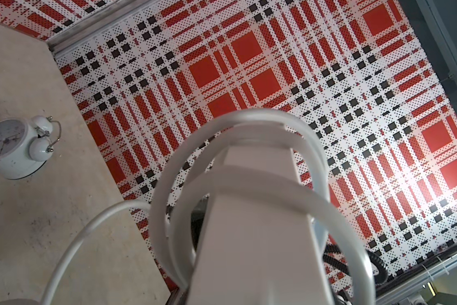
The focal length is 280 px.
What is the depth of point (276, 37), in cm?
81.1
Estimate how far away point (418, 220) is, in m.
0.812
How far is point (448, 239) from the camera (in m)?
0.813
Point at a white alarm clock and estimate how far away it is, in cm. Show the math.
Location: (13, 146)
Endpoints: (15, 118), (21, 177)
Apparent size = sqrt((21 - 15)**2 + (177 - 118)**2) = 59 px
True size ~ 8.6 cm
Depth = focal length * true size / apparent size = 280 * 8.6 / 59 = 40.8 cm
